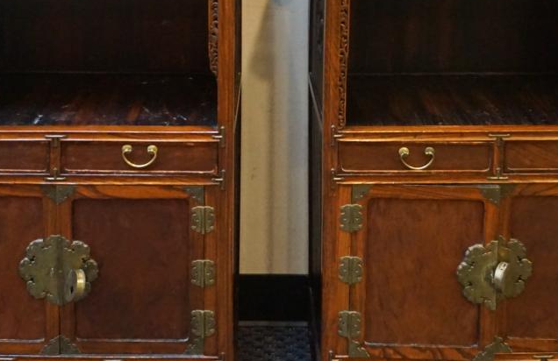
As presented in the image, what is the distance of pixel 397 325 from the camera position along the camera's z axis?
2.41m

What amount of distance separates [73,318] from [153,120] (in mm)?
422

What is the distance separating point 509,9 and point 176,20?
0.75m

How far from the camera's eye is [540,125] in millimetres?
2310

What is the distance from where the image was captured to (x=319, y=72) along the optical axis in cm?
251

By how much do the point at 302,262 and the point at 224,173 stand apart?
0.72 metres

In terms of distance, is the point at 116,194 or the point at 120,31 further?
the point at 120,31

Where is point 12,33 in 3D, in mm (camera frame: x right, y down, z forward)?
(-602, -332, 2750)

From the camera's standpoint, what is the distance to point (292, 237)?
2.96 m

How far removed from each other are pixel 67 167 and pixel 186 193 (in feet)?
0.76

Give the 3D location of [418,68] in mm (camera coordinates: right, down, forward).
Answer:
(317, -253, 2755)

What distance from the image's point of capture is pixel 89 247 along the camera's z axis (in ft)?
7.76

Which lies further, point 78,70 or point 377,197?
point 78,70

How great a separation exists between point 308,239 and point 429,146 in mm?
716

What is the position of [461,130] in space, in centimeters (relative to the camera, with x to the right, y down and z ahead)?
(35, -10, 230)

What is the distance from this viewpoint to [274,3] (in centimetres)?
279

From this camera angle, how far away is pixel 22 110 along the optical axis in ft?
7.92

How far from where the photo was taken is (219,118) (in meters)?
2.28

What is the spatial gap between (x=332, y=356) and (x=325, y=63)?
23.1 inches

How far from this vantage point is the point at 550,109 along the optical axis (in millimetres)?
2449

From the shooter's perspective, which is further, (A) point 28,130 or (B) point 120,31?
(B) point 120,31
